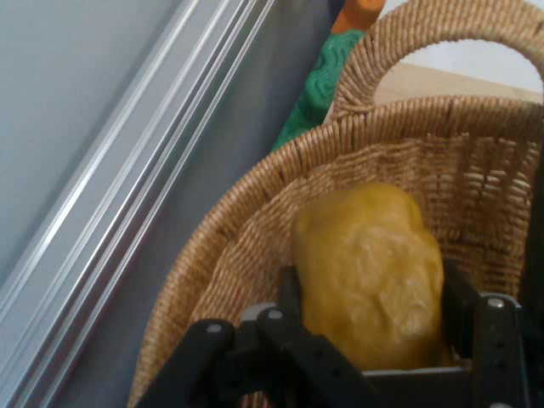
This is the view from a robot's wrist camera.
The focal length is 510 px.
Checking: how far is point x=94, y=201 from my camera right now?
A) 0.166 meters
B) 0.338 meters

B) 0.338 meters

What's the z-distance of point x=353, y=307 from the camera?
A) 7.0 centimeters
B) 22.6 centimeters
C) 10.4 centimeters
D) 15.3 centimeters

D) 15.3 centimeters

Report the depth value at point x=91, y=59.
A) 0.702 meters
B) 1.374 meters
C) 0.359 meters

C) 0.359 meters

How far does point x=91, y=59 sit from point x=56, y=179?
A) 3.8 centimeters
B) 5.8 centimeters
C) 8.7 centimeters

C) 8.7 centimeters

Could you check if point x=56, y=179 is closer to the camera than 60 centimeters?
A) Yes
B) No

A) Yes

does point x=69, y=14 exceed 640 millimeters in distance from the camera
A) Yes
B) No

B) No

